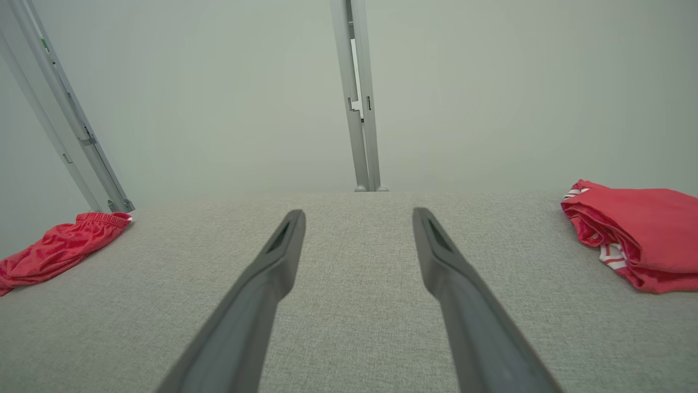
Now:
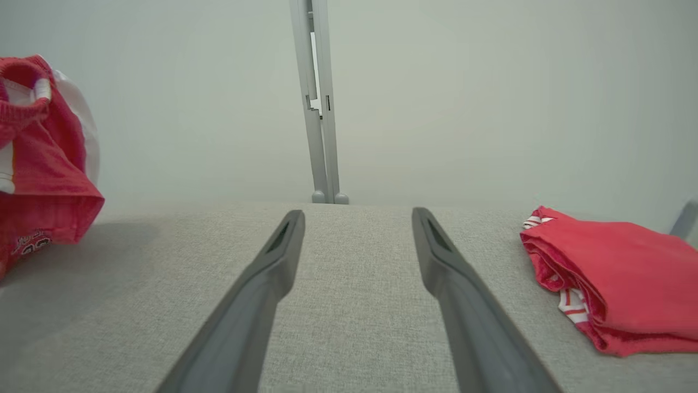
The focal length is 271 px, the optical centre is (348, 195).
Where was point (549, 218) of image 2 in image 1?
[588, 188]
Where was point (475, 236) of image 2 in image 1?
[518, 208]
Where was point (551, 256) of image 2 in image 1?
[591, 217]
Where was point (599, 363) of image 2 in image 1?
[637, 298]
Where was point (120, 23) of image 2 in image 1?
[183, 45]
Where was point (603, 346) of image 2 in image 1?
[640, 284]
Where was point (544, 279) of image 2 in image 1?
[585, 238]
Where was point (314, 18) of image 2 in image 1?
[354, 27]
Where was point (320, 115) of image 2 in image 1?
[362, 118]
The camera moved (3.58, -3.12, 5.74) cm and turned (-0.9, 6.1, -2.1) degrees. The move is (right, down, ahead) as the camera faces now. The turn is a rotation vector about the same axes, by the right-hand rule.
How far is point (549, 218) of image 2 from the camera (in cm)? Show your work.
In image 1: (588, 188)
Lens distortion: small
Corrected for the turn = (588, 188) rotated by (0.9, -6.1, 2.1) degrees = (541, 192)
Disparity in y = 192 − 218 = -26 px
Pixels from centre = 192 − 195 = -3 px
Depth = (focal length × move down − pixels from centre × move ahead) / disparity = (271 × (-3.12) − (-3) × 5.74) / (-26) = (-845.52 − (-17.22)) / (-26) = -828.3 / (-26) = 31.9 cm
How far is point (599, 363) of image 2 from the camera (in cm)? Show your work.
In image 1: (637, 298)
Lens distortion: too large to triangulate
Estimated depth ≈ 19.3 cm
